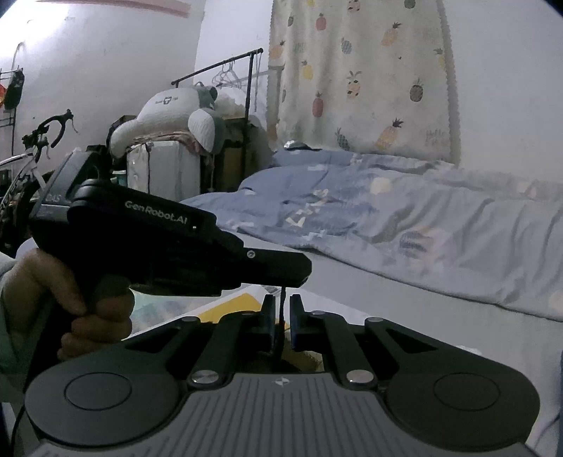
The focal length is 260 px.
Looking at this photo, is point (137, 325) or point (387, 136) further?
point (387, 136)

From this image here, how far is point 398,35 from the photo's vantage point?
0.972 m

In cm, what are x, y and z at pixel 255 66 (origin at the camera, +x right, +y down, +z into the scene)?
(-17.4, -112.3, 145.5)

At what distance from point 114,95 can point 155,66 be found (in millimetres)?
453

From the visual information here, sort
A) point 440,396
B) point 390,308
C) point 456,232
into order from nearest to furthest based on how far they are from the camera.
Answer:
point 440,396, point 390,308, point 456,232

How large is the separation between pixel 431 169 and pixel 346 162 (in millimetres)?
432

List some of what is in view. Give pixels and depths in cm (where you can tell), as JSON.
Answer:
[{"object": "plush toy", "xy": [176, 113], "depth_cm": 127.3}, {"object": "brown shoe", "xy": [304, 359]}, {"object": "bicycle", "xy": [32, 148]}, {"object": "blue patterned quilt", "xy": [405, 225], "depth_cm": 68.0}, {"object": "clothes rack", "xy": [249, 81], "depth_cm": 144.4}, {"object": "thin dark shoelace", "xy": [282, 299]}]

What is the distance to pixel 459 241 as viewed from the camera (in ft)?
1.896

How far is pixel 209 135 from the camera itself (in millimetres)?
1246

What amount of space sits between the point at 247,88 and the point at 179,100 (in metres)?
0.436

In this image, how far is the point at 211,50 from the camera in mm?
1810

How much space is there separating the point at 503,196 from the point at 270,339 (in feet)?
3.074

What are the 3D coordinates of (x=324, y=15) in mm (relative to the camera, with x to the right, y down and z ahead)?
(266, -1372, 1172)

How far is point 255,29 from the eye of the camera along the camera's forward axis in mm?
1509

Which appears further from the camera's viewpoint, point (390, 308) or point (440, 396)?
point (390, 308)

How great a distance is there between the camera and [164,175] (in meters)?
1.246

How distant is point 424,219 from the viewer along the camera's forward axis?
2.208 feet

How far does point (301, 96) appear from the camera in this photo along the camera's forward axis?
1410 millimetres
